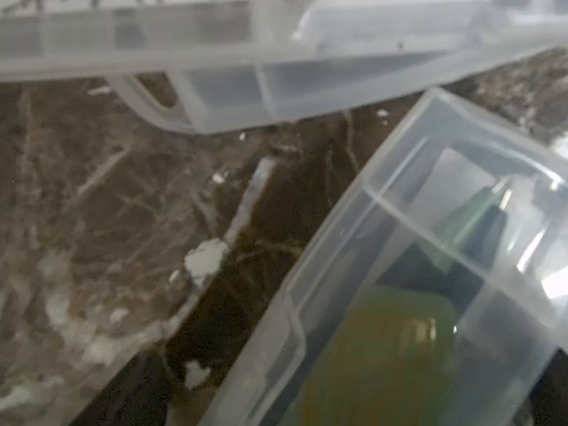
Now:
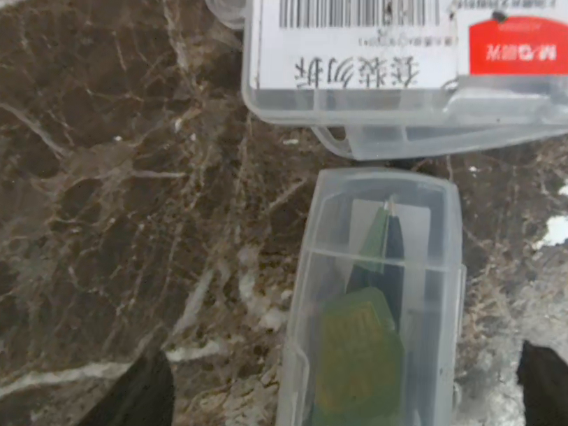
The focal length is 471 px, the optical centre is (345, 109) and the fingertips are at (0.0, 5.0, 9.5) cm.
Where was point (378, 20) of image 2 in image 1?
out of view
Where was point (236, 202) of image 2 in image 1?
[25, 189]
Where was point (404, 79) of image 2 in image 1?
out of view
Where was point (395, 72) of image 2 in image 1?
out of view
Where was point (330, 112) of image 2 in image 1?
[77, 58]
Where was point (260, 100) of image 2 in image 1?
out of view
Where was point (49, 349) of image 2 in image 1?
out of view
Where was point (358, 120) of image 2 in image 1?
[146, 66]
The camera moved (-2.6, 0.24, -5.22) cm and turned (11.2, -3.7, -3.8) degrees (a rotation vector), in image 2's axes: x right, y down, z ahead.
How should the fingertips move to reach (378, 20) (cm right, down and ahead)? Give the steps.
In image 1: out of view, so can't triangulate
Depth ~ 11.3 cm
Right of the camera = (x - centre x) * depth / focal length = (378 - 345) * 11.3 / 471 = 0.8 cm
Down from the camera = (y - centre y) * depth / focal length = (20 - 109) * 11.3 / 471 = -2.1 cm
From the fingertips = (right, down, depth) - fingertips = (0.8, -2.1, 11.3) - (0.0, 5.0, 9.5) = (0.8, -7.1, 1.8) cm
Between the fingers? no
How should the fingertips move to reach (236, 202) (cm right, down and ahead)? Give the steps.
In image 1: (25, 189)
Lens distortion: small
Corrected for the turn = (25, 189) rotated by (-11.2, 3.7, 3.8) degrees = (46, 261)
Shift in x = 46 - 236 = -190 px
Pixels from centre = 46 - 345 = -299 px
Depth = (focal length * move right - pixels from centre * move ahead) / shift = (471 * (-2.6) - (-299) * (-5.22)) / (-190) = (-1224.6 - 1560.78) / (-190) = -2785.38 / (-190) = 14.7 cm
Right of the camera ~ -3.4 cm
Down from the camera ~ 2.7 cm
From the fingertips = (right, down, depth) - fingertips = (-3.4, 2.7, 14.7) - (0.0, 5.0, 9.5) = (-3.4, -2.3, 5.2) cm
Between the fingers? no
